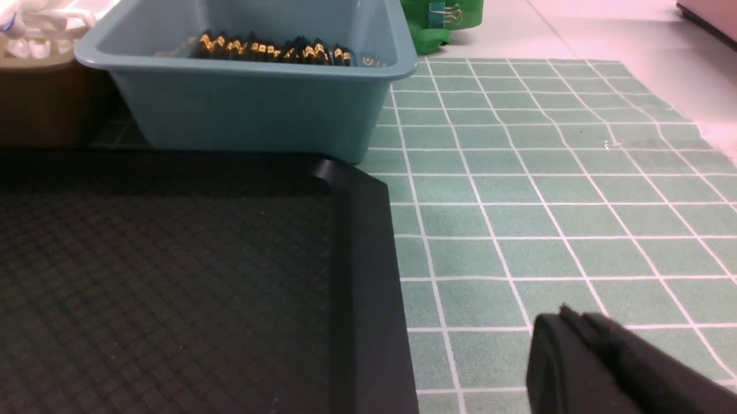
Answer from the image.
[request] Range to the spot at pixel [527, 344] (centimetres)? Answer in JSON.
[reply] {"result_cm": 28.6}
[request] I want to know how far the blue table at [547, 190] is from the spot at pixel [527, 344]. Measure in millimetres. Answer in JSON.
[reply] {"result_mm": 159}
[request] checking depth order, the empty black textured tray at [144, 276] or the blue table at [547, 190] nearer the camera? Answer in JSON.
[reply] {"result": "empty black textured tray"}
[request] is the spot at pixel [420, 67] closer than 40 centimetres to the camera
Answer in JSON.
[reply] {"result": false}
